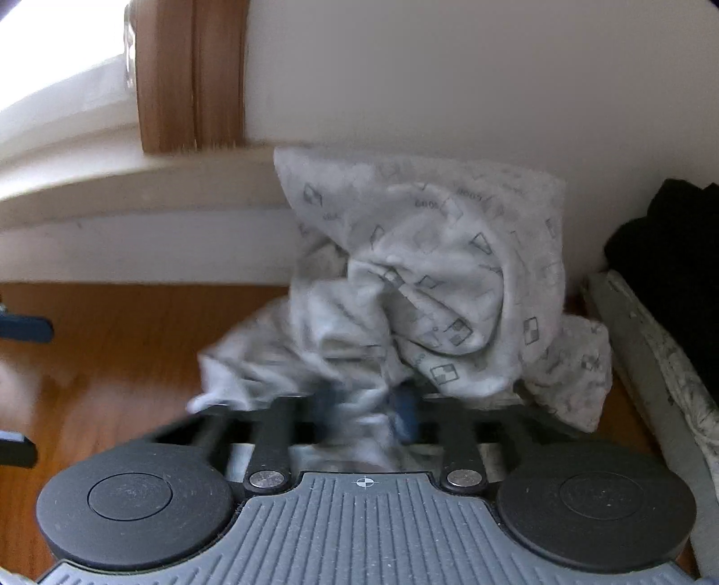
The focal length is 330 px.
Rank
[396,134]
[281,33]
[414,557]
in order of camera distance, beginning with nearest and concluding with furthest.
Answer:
[414,557], [281,33], [396,134]

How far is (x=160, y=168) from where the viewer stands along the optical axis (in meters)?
0.17

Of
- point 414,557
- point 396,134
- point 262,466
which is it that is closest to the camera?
point 414,557

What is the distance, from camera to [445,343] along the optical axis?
134 millimetres

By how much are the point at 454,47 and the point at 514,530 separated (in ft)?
0.80

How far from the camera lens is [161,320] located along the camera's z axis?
0.700 ft

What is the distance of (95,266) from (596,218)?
1.485ft

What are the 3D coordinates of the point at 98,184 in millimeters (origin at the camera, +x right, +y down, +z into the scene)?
(-183, -90, 159)

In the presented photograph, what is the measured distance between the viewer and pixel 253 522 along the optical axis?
0.05 metres

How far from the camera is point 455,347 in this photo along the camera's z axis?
0.13 m

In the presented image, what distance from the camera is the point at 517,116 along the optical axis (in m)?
0.20

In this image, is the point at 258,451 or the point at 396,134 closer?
the point at 258,451

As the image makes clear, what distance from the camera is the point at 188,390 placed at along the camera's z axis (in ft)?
0.57

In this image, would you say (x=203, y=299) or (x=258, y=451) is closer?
(x=258, y=451)

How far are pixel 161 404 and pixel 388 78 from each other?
0.24m

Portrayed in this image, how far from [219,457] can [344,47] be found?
8.62 inches

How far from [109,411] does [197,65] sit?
8.70 inches

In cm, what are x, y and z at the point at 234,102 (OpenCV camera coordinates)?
(-8.5, -13.6, 16.9)

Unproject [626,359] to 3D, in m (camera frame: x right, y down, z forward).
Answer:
(0.211, 0.035, 0.211)

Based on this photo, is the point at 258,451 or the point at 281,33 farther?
the point at 281,33

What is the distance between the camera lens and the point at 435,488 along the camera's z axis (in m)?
0.06

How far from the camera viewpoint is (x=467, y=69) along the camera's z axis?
0.564 ft

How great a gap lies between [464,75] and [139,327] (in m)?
0.29
